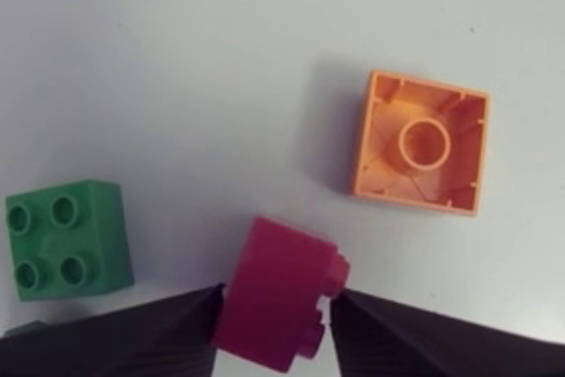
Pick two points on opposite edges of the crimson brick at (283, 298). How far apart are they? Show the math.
Physical size: about 2.2 cm
Endpoints: (232, 279), (323, 314)
Size in the image = sqrt((323 - 232)^2 + (314 - 279)^2) = 97 px
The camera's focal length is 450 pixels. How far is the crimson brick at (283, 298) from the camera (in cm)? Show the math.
Depth = focal length * physical size / size in the image = 450 * 2.2 / 97 = 10.2 cm
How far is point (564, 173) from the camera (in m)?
0.122
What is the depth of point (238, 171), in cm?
12.9
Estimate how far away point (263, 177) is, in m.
0.128
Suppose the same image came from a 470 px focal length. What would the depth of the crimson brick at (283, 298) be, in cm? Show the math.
Depth = focal length * physical size / size in the image = 470 * 2.2 / 97 = 10.7 cm
